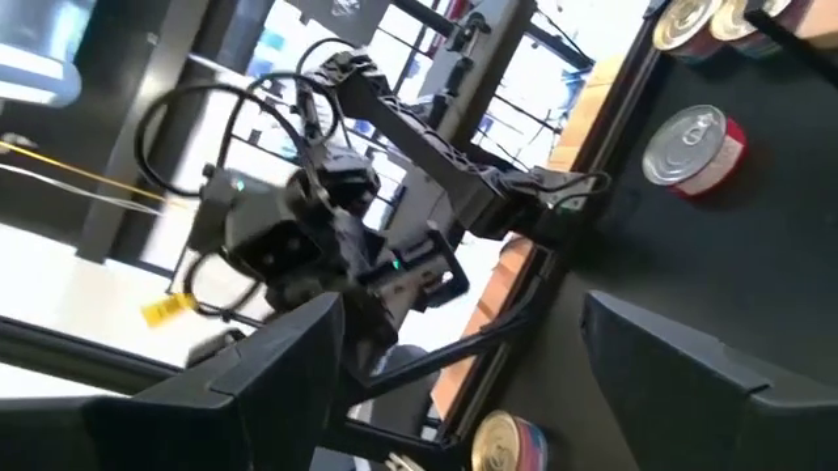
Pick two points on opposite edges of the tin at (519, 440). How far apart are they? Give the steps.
True size ≈ 8.3 cm
Opposite edges: (474, 440), (546, 440)
Size in pixels = 546 - 474 = 72 px
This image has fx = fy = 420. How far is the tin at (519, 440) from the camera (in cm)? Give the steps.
Distance from the camera = focal length · true size / size in pixels = 420 · 8.3 / 72 = 48.4 cm
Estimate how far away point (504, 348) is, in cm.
60.8
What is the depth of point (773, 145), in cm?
37.2
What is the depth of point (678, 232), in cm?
42.7
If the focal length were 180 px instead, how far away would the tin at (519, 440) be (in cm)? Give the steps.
Distance from the camera = focal length · true size / size in pixels = 180 · 8.3 / 72 = 20.8 cm
